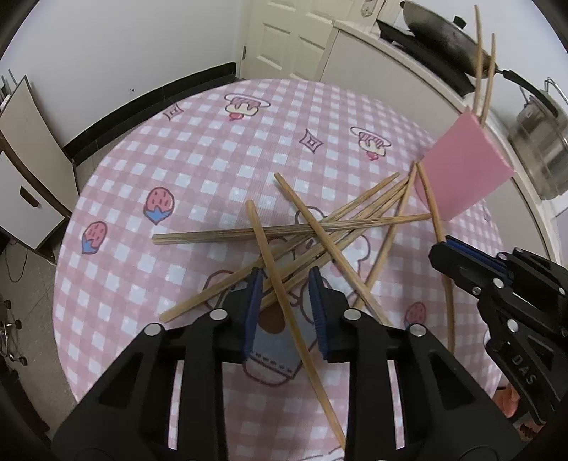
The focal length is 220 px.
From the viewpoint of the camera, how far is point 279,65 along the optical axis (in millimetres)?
1111

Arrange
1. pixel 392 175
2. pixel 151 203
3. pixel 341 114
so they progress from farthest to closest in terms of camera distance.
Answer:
pixel 341 114 → pixel 392 175 → pixel 151 203

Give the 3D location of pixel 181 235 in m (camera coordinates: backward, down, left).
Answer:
(-0.142, 0.012, 0.074)

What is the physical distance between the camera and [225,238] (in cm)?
14.9

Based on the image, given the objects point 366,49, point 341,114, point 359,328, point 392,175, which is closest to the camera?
point 359,328

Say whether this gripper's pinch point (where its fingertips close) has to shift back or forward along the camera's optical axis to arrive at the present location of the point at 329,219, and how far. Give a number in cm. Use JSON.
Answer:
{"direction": "forward", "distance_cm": 3.9}

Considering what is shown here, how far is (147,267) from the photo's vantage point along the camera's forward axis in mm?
127

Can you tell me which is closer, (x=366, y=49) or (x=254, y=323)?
(x=254, y=323)

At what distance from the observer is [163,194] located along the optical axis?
0.503 feet

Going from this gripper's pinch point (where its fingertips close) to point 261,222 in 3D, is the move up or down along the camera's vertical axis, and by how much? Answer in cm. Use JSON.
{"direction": "up", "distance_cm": 3.2}

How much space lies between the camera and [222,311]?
7.8 centimetres

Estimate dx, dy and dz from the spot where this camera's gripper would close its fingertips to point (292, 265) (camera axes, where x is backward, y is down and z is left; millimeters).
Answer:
(-17, -3, -5)

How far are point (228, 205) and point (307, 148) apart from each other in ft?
0.316

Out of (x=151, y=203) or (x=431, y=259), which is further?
(x=151, y=203)

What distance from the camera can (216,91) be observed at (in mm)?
223

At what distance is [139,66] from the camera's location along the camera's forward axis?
83.2 cm

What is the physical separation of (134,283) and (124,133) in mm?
1370

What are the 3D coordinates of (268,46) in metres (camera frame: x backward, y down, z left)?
(-1.051, -1.071, 0.109)

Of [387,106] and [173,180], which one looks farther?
[387,106]

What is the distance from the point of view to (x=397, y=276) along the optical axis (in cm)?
16.3

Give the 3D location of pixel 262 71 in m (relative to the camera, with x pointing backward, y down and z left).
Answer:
(-1.226, -0.988, 0.155)

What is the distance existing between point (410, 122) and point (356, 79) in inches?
8.95

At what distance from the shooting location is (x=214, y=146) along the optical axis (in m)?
0.183

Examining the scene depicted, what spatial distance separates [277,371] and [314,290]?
6.8 centimetres

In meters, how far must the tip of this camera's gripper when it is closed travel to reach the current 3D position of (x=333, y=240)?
0.051

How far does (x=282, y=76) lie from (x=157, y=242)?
4.458ft
